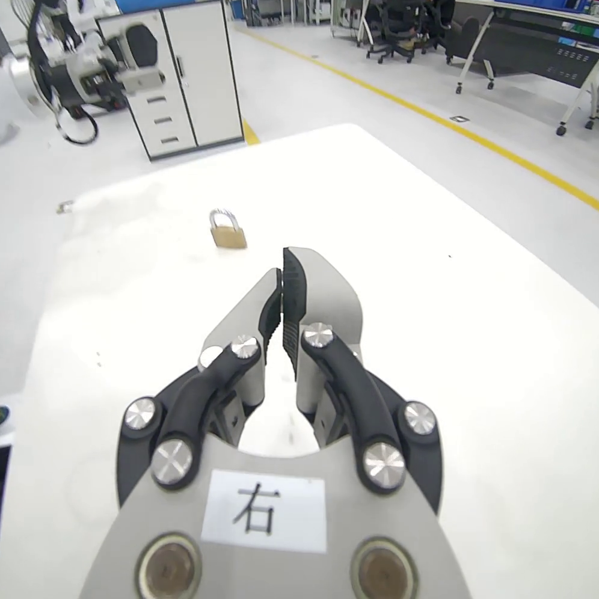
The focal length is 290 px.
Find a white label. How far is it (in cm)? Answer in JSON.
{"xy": [271, 512], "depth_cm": 5.0}
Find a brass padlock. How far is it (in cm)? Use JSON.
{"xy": [225, 236], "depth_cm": 38.3}
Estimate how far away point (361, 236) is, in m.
0.374
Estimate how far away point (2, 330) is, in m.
1.319
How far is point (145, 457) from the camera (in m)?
0.063
